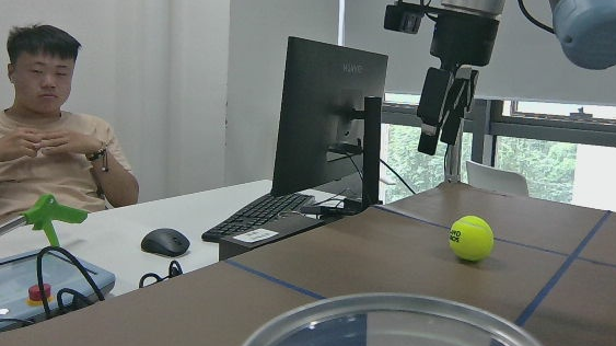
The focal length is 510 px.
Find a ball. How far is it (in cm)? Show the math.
Pixel: (471, 239)
Endpoints: (471, 216), (471, 262)
Size in pixels = 262 - 216 = 46 px
Actual size ≈ 6.9 cm
Depth = focal length * actual size / size in pixels = 510 * 6.9 / 46 = 76.5 cm
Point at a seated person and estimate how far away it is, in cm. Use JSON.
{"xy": [49, 131], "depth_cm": 157.9}
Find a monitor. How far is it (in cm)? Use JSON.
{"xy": [328, 115], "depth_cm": 113.1}
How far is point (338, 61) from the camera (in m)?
1.15
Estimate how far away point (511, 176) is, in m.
2.00
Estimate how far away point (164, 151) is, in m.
2.53
